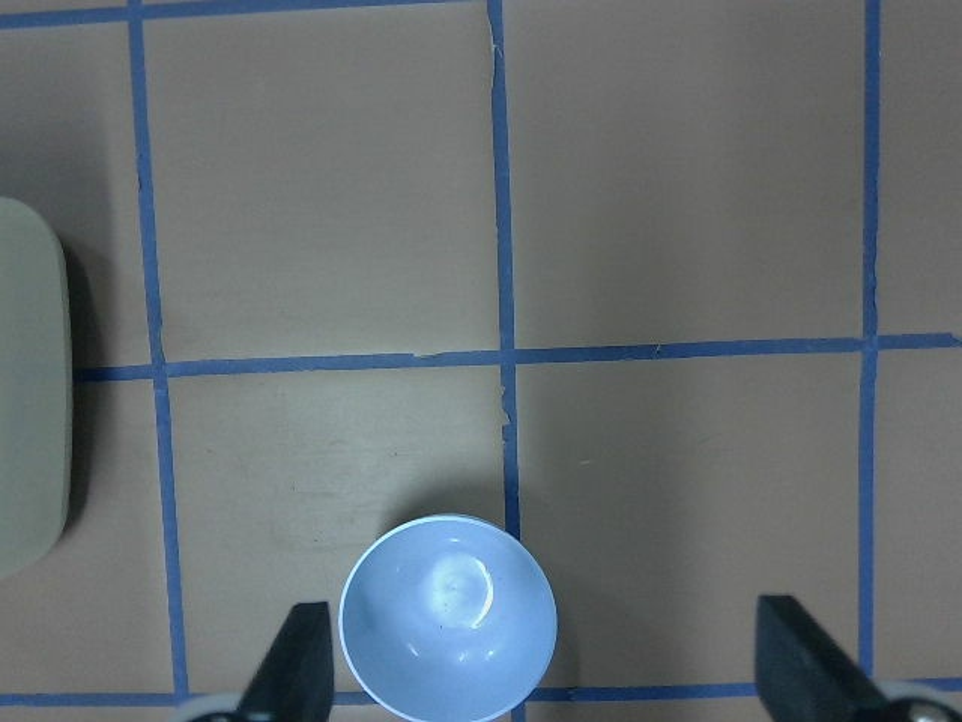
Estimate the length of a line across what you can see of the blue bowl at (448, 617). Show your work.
True span ~ 13.7 cm
Opposite edges: (340, 618), (555, 618)
Span in pixels = 555 - 340 = 215 px
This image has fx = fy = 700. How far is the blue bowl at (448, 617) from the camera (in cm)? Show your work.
Distance from the camera = focal length * true span / span in pixels = 700 * 13.7 / 215 = 44.6 cm
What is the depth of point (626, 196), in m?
0.464
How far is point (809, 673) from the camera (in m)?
0.121
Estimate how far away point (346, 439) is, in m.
0.484
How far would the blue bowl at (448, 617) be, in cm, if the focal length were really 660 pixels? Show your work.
Distance from the camera = focal length * true span / span in pixels = 660 * 13.7 / 215 = 42.1 cm
